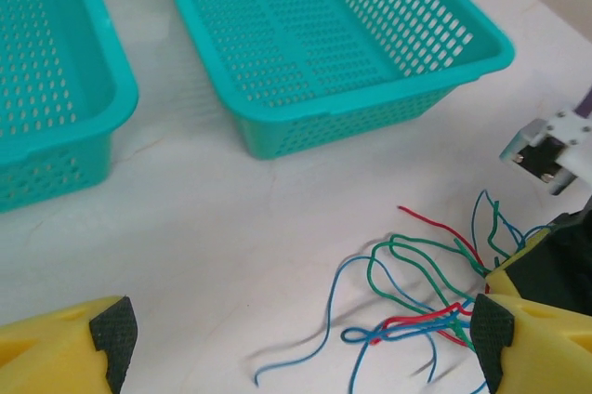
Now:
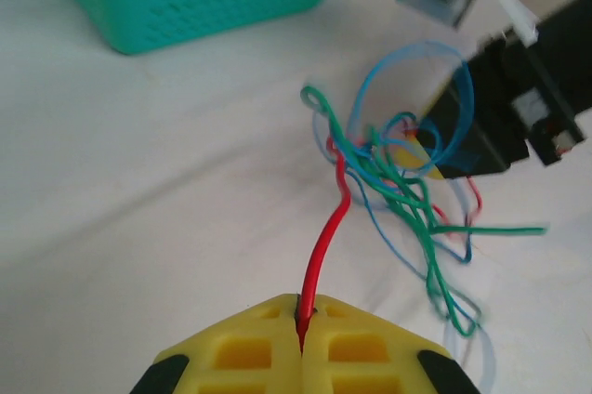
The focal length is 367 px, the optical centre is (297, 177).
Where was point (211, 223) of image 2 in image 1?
[302, 303]
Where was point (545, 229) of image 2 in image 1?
out of view
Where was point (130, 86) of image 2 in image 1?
[260, 185]
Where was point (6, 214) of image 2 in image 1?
[171, 273]
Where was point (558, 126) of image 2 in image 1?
out of view
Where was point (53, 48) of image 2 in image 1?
[214, 153]
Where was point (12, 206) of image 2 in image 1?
[175, 269]
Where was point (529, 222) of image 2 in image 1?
out of view
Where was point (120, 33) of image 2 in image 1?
[259, 149]
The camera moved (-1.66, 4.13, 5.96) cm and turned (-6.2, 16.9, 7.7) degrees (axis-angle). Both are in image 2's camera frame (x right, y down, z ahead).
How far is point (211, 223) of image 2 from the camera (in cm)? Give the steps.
Same point in image 1: (302, 303)
Lens distortion: small
With the camera's turn undone = (302, 303) rotated by (6.2, -16.9, -7.7) degrees = (207, 269)
Disparity in y = 269 - 223 = 46 px
Pixels from centre = 269 - 177 = 92 px
Depth = (focal length · move down - pixels from centre · move ahead) / disparity = (367 · 4.13 - 92 · 5.96) / 46 = (1515.71 - 548.32) / 46 = 967.39 / 46 = 21.0 cm
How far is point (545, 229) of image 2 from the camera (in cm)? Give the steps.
Same point in image 1: out of view, so can't triangulate
Depth ≈ 30.4 cm
